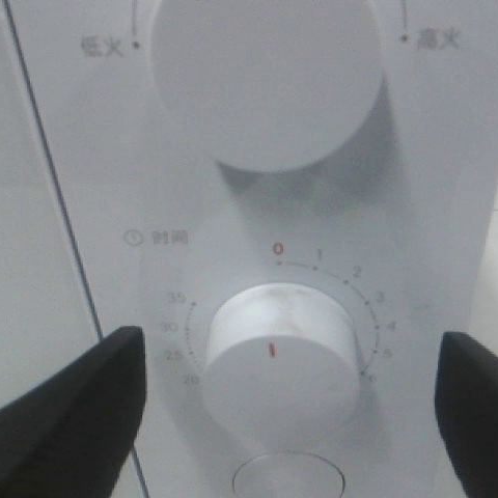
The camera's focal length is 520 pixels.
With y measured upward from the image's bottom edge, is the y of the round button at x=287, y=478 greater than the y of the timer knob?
no
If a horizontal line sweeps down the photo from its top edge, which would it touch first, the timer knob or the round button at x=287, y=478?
the timer knob
